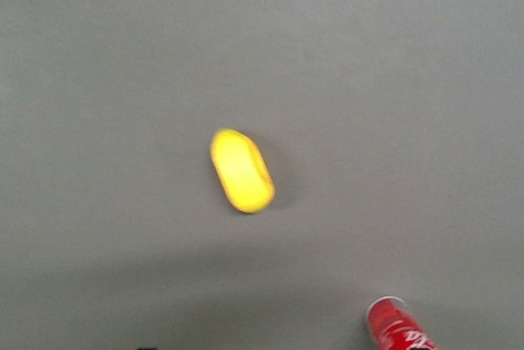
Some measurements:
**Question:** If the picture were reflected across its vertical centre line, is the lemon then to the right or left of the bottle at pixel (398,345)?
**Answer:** right

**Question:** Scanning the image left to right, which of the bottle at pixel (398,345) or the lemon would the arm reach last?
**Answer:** the bottle

